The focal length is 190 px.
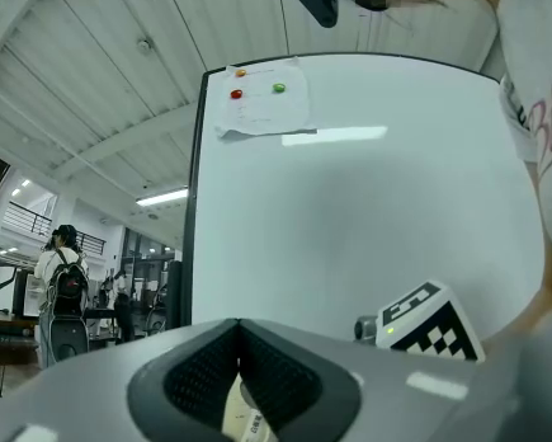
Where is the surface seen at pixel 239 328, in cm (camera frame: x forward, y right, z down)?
(9.3, -1.8, 5.8)

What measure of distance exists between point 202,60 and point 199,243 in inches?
66.57

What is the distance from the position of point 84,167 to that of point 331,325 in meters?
2.994

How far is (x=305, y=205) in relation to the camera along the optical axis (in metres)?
0.290

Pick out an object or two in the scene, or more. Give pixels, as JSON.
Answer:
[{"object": "backpack", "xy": [67, 286]}, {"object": "white marker", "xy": [250, 432]}]

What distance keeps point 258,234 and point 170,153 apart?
2323 millimetres

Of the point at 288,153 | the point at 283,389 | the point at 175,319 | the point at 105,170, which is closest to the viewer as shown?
the point at 283,389

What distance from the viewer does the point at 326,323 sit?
230 mm

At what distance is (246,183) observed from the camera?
1.024 ft

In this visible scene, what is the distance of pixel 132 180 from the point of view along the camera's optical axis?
2.344 metres

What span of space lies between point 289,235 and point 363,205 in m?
0.120

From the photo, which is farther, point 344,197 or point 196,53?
point 196,53

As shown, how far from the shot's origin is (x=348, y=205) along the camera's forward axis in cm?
28.5

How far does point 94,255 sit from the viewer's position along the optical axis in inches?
95.28

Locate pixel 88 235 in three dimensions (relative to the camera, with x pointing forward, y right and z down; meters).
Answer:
(2.351, -3.217, 0.230)

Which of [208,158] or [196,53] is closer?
[208,158]

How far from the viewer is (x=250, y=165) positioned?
0.324 meters

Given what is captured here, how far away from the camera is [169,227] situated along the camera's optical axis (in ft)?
9.094
